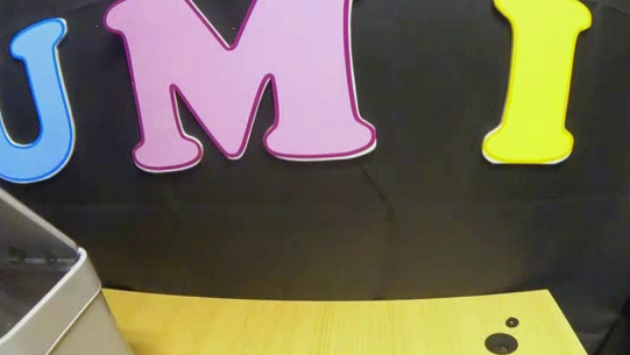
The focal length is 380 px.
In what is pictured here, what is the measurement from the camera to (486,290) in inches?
24.46

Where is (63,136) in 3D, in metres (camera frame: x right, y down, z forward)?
(-0.413, -0.091, 0.507)

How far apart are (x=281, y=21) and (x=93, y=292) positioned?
42.3 cm

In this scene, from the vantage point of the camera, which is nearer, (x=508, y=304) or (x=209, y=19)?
(x=209, y=19)

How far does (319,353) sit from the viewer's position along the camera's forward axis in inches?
21.04

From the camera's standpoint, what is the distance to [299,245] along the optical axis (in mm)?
598

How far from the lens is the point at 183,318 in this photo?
2.100 feet

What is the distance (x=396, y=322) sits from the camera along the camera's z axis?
0.59 metres

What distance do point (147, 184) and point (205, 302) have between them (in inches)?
12.17

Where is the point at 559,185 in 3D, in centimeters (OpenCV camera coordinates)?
(38.9, 0.2, 50.0)

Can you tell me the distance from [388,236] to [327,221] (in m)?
0.10

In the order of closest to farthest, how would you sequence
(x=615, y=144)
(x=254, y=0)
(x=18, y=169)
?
(x=254, y=0)
(x=615, y=144)
(x=18, y=169)

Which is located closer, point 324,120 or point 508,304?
point 324,120

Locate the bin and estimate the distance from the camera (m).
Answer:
(25, 340), 0.222 m

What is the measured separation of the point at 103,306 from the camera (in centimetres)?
35.4

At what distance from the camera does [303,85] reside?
0.46 m

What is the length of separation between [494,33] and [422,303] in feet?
1.76

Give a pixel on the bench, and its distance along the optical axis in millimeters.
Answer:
[333, 352], 535 millimeters

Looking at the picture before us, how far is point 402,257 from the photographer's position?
0.60m
